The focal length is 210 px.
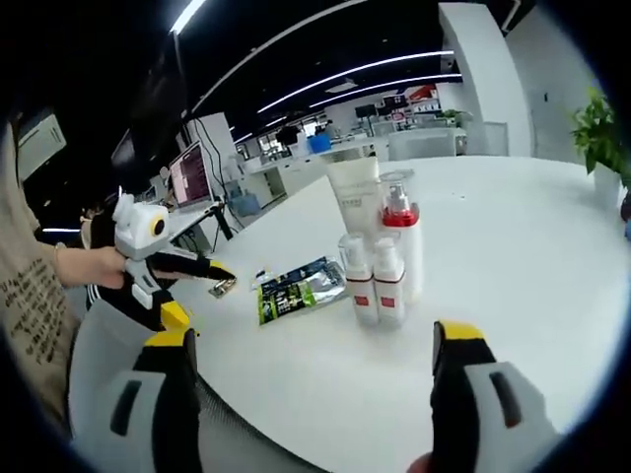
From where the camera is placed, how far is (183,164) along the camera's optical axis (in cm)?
67.6

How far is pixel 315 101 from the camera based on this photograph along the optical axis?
476.7cm

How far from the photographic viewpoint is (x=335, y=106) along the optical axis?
4749 mm

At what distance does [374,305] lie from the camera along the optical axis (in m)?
0.209

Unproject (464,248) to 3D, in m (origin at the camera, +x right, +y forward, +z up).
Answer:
(0.257, 0.285, -0.022)

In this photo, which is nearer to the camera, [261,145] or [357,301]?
[357,301]

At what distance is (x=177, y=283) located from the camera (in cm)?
51.5

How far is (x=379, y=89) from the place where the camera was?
4.216 m

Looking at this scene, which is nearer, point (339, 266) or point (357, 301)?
point (357, 301)

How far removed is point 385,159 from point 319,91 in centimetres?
365.3

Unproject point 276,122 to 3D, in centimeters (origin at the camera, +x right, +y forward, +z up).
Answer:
(-100.2, 494.8, 305.7)

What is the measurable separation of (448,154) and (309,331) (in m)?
1.112

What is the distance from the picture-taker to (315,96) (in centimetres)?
455.4

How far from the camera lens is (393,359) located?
0.183 m

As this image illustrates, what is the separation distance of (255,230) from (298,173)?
7.811 feet

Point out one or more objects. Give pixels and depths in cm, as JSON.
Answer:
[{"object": "red collar", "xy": [400, 216], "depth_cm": 19.2}]

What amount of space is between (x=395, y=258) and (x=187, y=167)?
79.6 cm

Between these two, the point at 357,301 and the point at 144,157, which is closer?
the point at 357,301
